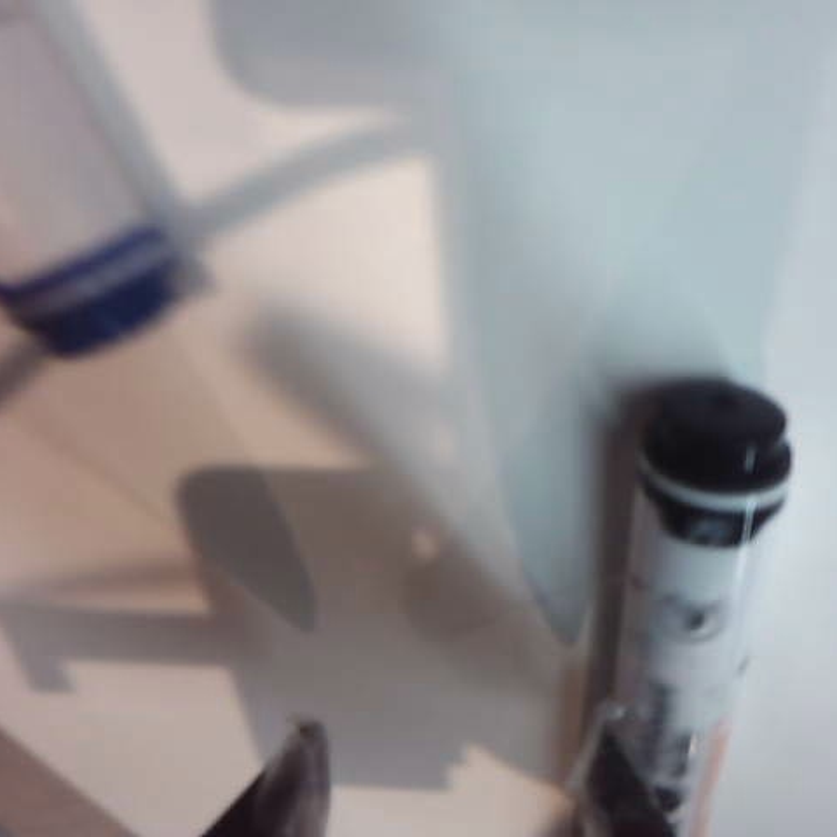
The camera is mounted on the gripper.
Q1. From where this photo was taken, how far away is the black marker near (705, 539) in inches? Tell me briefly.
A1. Its depth is about 3.2 inches.

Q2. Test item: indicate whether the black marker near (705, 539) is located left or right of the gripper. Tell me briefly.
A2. Should be right.

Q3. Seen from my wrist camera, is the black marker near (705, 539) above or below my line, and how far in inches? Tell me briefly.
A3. You need 1.1 inches up.

